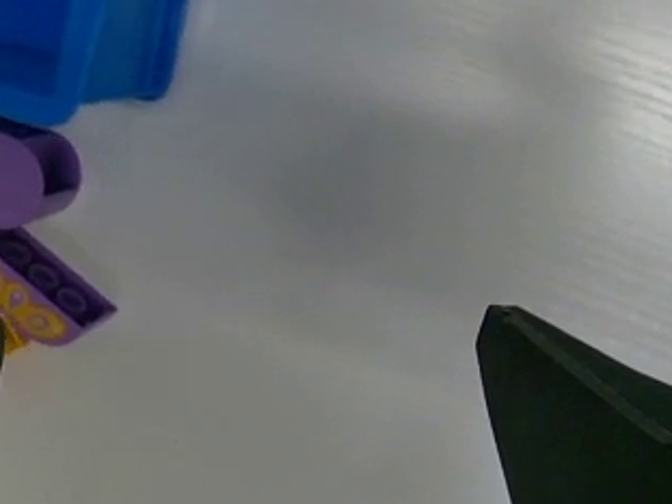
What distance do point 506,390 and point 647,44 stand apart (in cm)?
19.7

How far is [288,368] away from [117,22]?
154 millimetres

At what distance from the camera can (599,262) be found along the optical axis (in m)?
0.314

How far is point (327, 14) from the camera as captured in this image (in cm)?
31.5

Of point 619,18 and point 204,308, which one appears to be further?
point 204,308

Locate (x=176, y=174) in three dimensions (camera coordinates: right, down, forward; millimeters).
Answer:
(-65, -32, 342)

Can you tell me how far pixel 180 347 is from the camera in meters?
0.358

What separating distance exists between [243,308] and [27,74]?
0.413ft

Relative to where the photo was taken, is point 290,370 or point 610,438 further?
point 290,370

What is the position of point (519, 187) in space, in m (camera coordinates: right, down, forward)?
(0.066, -0.024, 0.314)

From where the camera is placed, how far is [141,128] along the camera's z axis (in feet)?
1.117

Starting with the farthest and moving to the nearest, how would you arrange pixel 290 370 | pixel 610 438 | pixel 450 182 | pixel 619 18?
1. pixel 290 370
2. pixel 450 182
3. pixel 619 18
4. pixel 610 438

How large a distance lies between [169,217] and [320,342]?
8.0 centimetres

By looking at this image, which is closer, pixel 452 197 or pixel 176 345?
pixel 452 197

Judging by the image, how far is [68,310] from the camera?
338 mm

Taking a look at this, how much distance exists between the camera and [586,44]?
0.299m

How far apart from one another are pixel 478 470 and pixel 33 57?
23.7cm

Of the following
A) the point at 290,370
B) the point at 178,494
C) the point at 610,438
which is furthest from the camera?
the point at 178,494

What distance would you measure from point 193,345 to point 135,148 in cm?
8.6

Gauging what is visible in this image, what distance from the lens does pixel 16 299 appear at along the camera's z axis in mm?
336

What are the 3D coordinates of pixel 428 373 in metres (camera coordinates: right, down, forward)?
(0.035, 0.046, 0.337)

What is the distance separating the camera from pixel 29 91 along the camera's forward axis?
25.8 cm

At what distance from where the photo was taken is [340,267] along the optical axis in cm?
33.5
